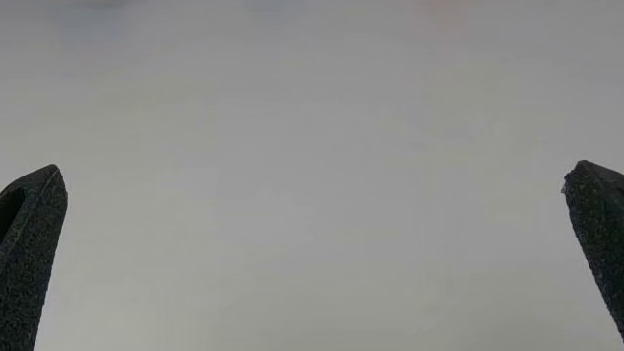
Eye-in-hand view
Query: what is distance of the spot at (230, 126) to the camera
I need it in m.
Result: ~0.365 m
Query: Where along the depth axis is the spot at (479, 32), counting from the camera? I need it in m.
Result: ~0.457 m
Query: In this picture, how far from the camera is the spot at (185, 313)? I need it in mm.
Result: ~262 mm
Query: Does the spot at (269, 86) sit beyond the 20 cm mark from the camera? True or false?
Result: True
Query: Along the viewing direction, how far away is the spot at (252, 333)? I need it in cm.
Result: ~25.4 cm
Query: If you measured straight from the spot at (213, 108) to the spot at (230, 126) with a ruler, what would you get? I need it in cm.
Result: ~2.2 cm
